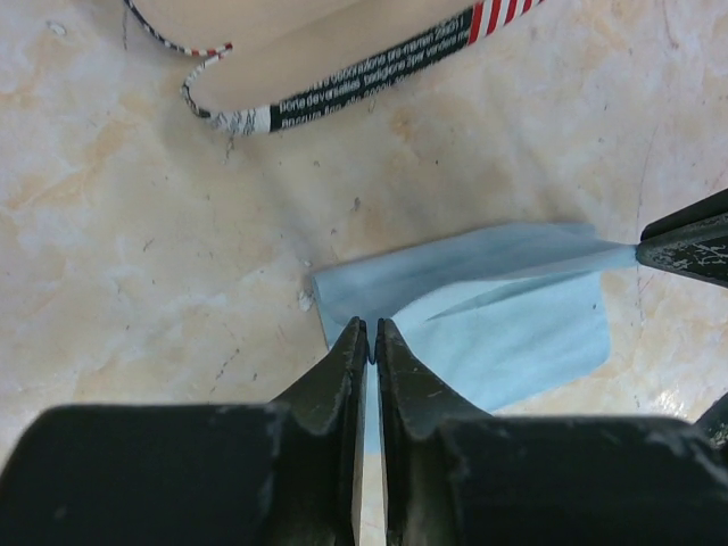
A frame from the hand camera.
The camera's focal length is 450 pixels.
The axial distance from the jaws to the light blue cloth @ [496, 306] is 0.036 m.
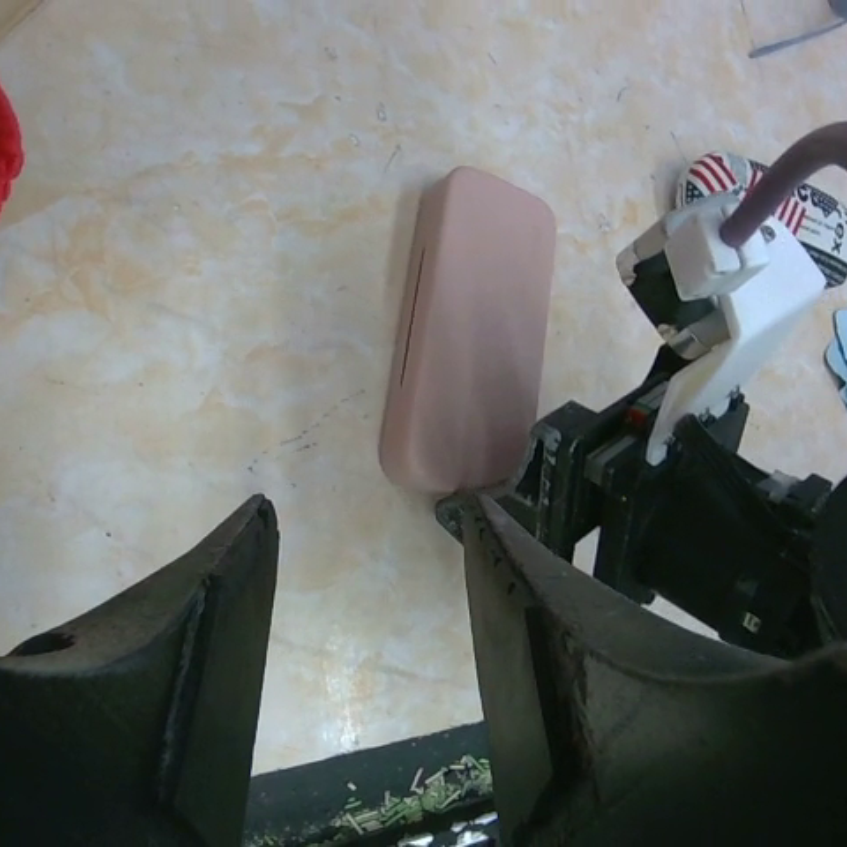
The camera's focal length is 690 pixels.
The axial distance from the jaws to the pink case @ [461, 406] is 0.132 m.
